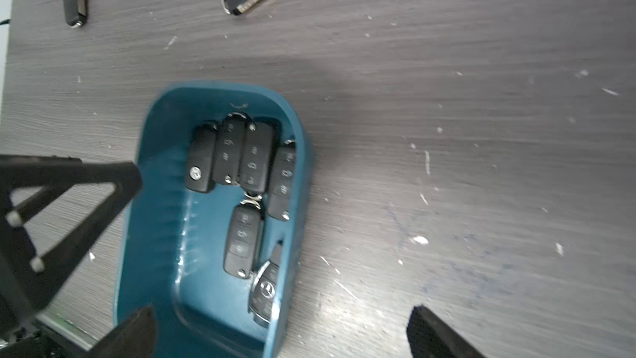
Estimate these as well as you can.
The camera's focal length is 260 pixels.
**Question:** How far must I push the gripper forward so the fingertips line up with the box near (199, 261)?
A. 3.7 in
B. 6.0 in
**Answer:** B

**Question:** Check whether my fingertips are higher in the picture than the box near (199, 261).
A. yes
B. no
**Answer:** B

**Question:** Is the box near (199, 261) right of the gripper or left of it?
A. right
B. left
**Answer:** B

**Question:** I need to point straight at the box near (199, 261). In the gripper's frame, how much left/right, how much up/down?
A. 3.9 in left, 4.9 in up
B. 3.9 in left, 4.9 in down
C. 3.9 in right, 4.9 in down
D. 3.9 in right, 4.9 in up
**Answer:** B

